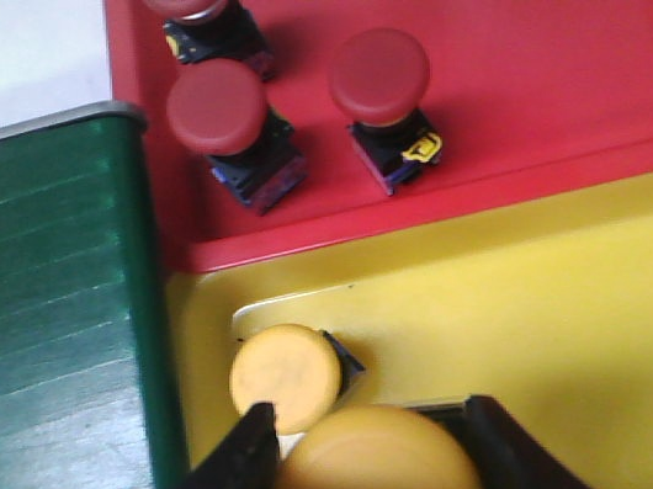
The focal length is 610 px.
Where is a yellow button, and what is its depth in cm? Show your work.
Position in the image: (287, 366)
Endpoints: (238, 351), (334, 401)
Span in the image = √((334 - 238)² + (401 - 351)²) = 108 px
Physical span ≈ 3.8 cm
Distance = focal length × physical span / span in the image = 610 × 3.8 / 108 = 21.5 cm
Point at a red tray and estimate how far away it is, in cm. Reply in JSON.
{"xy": [555, 97], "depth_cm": 29.9}
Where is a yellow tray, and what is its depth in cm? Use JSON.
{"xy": [604, 308], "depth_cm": 27.8}
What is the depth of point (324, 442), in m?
0.101
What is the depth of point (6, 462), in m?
0.219
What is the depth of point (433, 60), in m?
0.309
